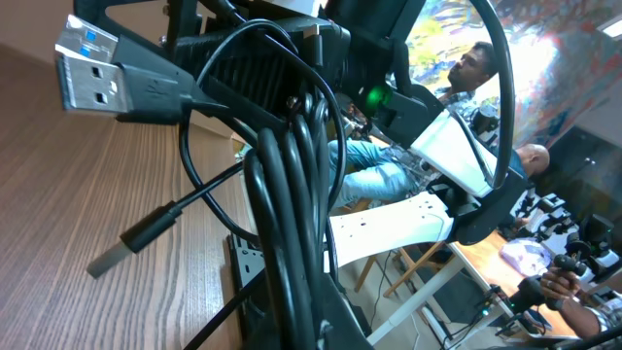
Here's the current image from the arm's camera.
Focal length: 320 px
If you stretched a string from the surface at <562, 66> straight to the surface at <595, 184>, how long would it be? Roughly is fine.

45 in

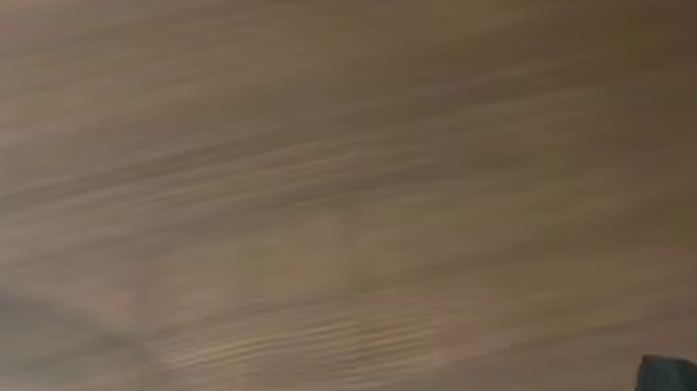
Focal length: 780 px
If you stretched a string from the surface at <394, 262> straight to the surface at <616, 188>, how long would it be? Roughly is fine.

5 in

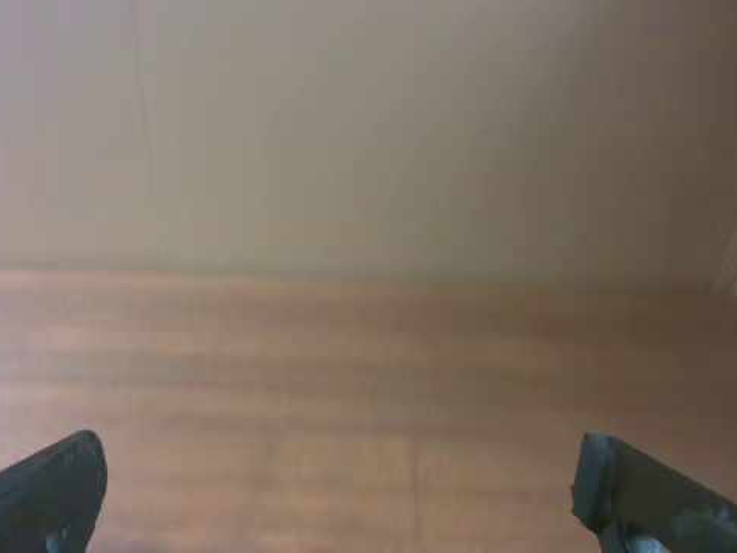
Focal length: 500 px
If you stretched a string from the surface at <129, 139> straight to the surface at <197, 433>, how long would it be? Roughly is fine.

15 in

